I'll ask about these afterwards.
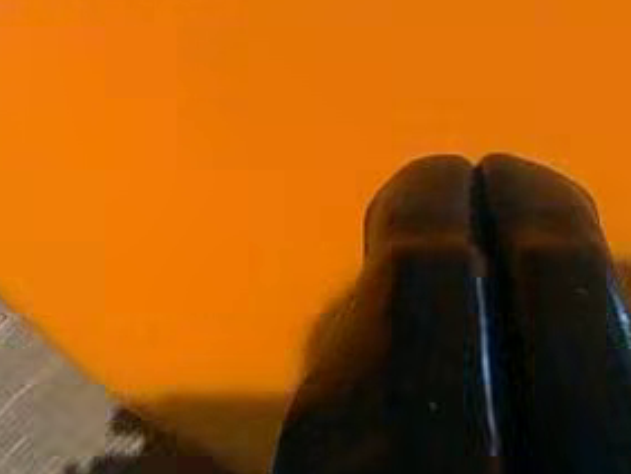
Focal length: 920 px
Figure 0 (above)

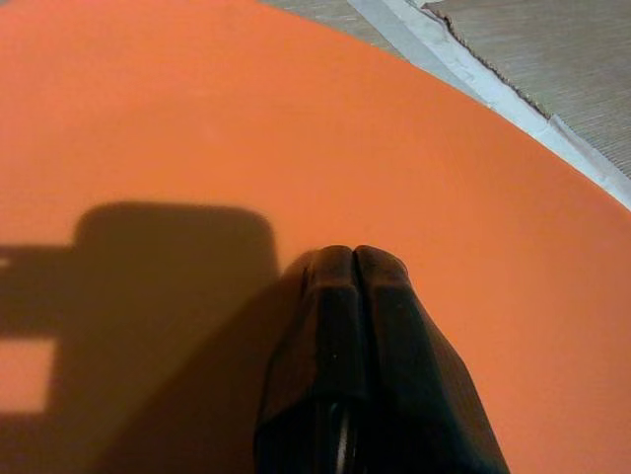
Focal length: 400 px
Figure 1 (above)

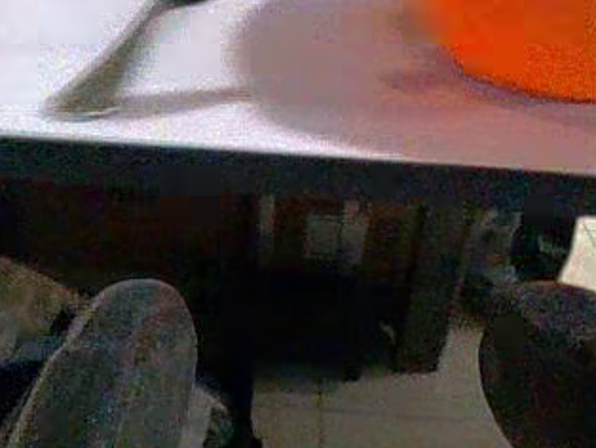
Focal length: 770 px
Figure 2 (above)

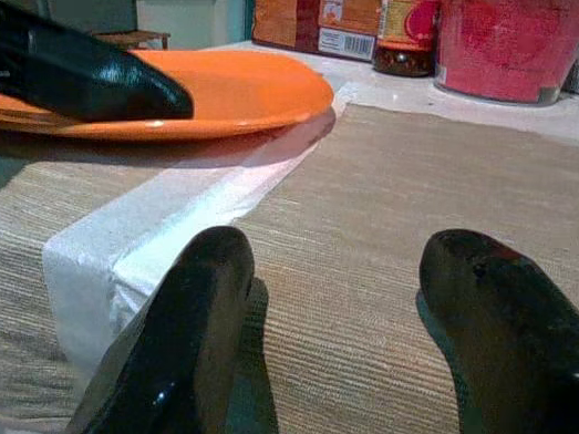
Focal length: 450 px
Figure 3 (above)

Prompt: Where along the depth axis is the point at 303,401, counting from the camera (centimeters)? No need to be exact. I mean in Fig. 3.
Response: 10 centimetres.

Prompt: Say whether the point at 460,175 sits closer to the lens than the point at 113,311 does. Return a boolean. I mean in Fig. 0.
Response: True

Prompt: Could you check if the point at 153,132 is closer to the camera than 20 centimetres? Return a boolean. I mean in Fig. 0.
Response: True

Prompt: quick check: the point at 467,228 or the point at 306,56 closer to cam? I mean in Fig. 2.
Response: The point at 306,56.

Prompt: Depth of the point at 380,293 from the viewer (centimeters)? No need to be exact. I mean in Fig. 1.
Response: 7 centimetres.

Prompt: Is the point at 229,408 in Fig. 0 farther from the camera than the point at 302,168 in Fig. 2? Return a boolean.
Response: False

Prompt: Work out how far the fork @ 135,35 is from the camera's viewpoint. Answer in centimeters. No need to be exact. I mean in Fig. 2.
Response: 30 centimetres.

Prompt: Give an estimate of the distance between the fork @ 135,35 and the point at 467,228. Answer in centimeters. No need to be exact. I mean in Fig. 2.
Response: 69 centimetres.

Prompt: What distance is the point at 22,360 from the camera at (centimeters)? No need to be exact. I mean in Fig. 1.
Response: 8 centimetres.

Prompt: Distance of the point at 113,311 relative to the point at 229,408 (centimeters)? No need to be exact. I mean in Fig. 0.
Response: 2 centimetres.

